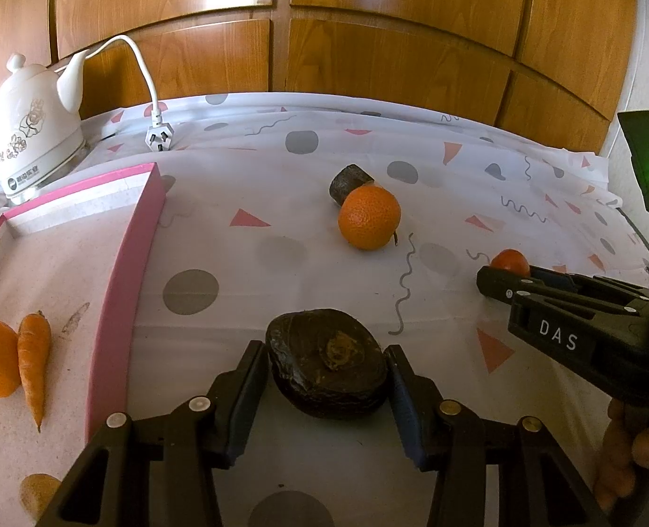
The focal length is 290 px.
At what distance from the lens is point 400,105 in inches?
14.51

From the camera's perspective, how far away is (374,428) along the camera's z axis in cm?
9.9

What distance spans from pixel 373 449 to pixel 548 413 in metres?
0.101

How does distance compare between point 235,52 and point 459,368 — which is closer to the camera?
point 459,368

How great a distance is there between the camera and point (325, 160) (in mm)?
254

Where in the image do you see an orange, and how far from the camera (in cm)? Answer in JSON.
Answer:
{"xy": [369, 217], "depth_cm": 15.9}

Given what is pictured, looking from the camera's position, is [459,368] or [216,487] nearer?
[216,487]

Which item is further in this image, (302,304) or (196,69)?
(196,69)

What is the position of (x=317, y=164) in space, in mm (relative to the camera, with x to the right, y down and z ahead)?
(-6, -88, 247)

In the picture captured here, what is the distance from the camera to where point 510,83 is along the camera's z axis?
1.150ft

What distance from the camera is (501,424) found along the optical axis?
6.6 centimetres

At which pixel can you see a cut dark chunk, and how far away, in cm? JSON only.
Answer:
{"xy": [350, 181], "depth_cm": 18.8}

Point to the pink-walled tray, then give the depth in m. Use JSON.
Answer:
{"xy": [124, 285], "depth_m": 0.110}

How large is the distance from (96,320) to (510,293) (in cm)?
22.5

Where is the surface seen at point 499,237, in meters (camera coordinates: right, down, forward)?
(0.147, -0.023, 0.211)

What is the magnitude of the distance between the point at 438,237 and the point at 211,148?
20.5 cm

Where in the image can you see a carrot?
(35, 360)

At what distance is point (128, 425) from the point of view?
0.058m

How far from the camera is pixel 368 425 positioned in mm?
100

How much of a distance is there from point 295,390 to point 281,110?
35.9 cm

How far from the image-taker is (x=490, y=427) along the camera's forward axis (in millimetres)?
65
